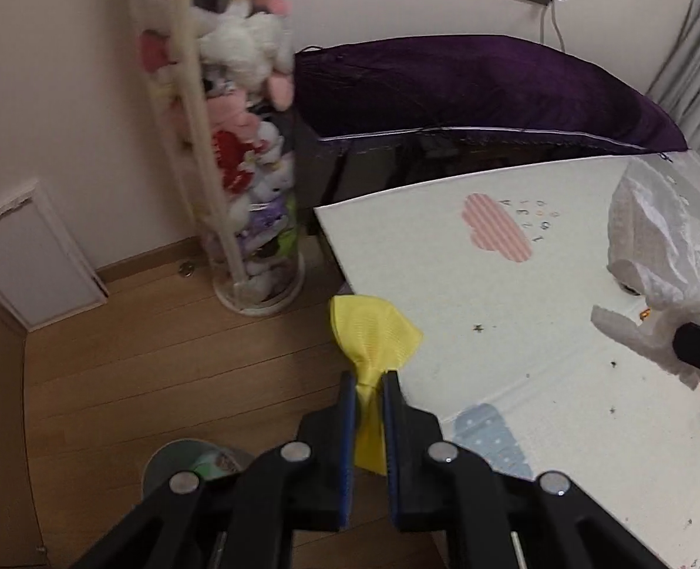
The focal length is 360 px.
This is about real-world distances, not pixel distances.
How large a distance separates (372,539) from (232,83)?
0.964 m

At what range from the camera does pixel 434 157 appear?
635 mm

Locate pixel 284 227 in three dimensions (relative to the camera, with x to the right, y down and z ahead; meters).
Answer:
(-0.151, -0.131, 0.811)

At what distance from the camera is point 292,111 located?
24.24 inches

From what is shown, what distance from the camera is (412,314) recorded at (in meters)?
0.472

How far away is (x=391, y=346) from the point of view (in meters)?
0.121

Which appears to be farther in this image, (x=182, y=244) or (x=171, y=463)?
(x=182, y=244)

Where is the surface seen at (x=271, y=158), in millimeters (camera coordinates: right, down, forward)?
(-152, -241, 650)

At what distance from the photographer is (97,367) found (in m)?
0.874

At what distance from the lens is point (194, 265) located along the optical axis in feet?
3.539

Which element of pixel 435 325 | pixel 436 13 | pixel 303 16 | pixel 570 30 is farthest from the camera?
pixel 570 30

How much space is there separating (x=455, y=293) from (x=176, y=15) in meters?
0.552

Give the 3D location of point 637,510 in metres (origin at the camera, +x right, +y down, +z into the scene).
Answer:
(0.415, 0.330, 0.318)

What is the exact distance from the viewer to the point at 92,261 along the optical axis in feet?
3.047

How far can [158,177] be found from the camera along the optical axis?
2.710ft

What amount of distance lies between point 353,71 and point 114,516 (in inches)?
47.01

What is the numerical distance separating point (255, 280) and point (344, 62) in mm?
559

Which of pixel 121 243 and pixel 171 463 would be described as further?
pixel 121 243

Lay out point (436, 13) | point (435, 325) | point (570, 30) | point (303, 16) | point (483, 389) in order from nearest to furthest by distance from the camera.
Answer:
point (483, 389), point (435, 325), point (303, 16), point (436, 13), point (570, 30)

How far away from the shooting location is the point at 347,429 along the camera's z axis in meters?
0.085

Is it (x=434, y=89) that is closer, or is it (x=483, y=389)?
(x=483, y=389)

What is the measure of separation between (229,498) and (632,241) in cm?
17.3

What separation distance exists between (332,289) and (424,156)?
530 mm
